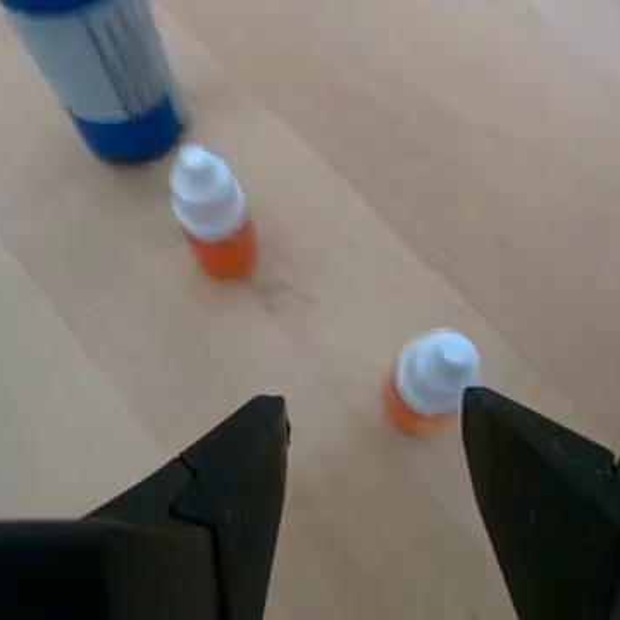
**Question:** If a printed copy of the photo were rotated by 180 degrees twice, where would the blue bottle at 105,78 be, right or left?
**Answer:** Left.

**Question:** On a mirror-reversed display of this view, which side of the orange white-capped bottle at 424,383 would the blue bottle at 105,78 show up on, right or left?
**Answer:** Right.

